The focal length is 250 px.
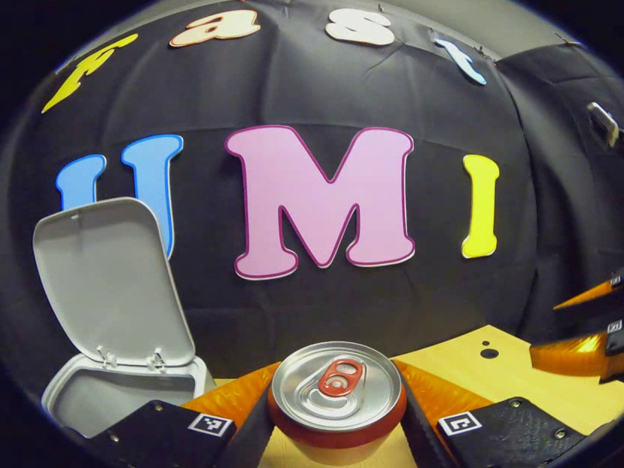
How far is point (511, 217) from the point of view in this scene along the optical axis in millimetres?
525

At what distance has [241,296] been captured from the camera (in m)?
0.434

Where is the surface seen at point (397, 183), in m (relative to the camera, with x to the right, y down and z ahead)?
(0.167, -0.118, 0.449)

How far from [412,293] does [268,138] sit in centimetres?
47.4

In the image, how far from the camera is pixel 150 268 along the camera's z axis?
0.631 ft

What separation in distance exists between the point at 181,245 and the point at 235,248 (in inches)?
4.23

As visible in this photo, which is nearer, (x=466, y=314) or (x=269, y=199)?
(x=269, y=199)

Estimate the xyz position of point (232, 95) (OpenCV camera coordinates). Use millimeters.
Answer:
(-165, -316, 389)

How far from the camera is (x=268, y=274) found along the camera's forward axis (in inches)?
16.97

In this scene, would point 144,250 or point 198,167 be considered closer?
point 144,250

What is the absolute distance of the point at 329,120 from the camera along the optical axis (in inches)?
16.62

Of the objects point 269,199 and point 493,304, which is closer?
point 269,199

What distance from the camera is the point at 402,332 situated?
510 mm

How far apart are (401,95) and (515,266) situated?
65.6 centimetres

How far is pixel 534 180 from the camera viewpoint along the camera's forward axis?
54.1 centimetres

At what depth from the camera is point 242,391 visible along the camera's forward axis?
0.097 m

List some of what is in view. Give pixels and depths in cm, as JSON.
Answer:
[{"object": "red aluminium pop can", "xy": [336, 389], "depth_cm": 9.2}]

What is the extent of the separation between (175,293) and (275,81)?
468mm
